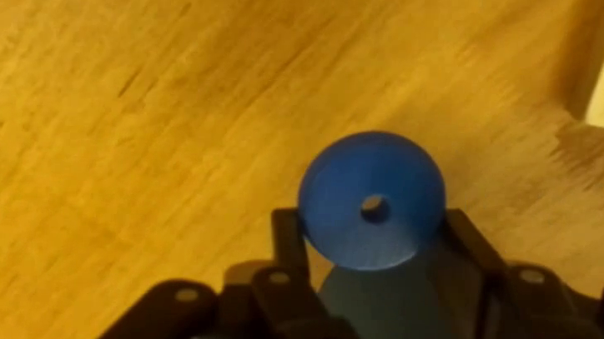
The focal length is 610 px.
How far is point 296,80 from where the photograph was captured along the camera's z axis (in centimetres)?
20.0

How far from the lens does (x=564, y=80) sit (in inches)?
7.94

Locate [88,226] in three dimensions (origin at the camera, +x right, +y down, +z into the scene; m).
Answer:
(-0.079, 0.021, 0.220)

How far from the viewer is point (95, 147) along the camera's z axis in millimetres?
208

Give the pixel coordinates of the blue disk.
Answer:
(343,187)

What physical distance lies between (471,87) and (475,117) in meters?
0.010

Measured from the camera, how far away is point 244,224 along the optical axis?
221 millimetres

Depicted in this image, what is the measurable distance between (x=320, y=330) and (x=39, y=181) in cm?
15.0

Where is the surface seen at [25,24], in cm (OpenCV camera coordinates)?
(-8.8, -4.6, 19.1)

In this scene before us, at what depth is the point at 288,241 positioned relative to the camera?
14.6 cm

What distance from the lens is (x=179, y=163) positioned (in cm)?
21.1

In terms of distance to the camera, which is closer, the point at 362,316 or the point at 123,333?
the point at 123,333

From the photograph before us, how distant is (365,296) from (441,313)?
0.027 meters

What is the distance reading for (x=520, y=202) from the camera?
0.219 metres

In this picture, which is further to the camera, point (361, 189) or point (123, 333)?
point (361, 189)

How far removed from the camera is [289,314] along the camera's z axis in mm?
112

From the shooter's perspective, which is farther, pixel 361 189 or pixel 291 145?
pixel 291 145

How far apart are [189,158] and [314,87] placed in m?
0.049
